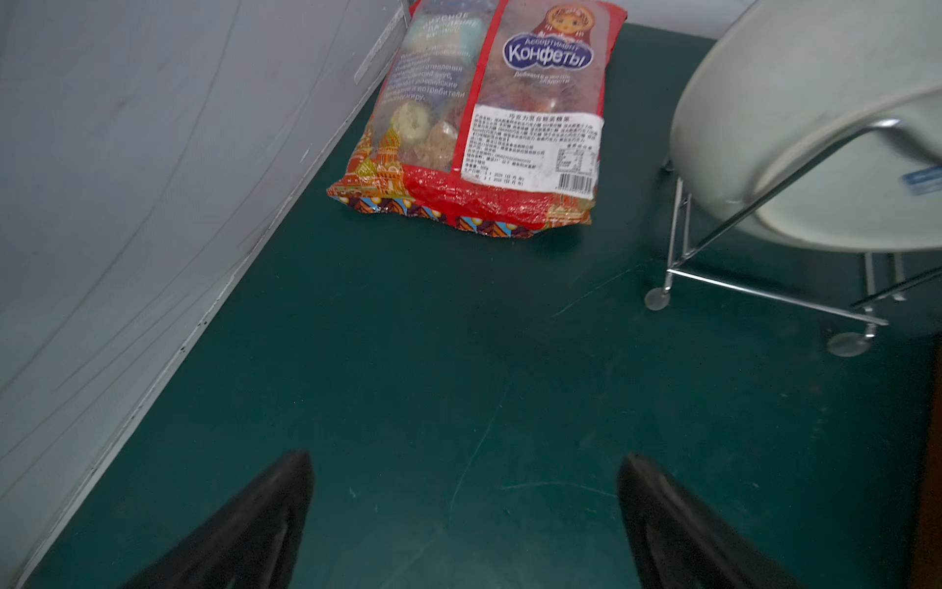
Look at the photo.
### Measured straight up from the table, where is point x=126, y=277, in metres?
0.030 meters

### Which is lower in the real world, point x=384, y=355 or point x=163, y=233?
point x=384, y=355

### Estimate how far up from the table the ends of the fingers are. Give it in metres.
0.124 meters

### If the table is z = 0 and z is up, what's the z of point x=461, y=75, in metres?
0.049 meters

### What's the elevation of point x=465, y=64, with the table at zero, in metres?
0.050 meters

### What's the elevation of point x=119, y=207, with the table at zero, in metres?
0.061 meters

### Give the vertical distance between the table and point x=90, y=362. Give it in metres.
0.016 meters

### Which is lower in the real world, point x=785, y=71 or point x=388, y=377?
point x=388, y=377

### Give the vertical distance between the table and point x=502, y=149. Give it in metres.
0.039 meters

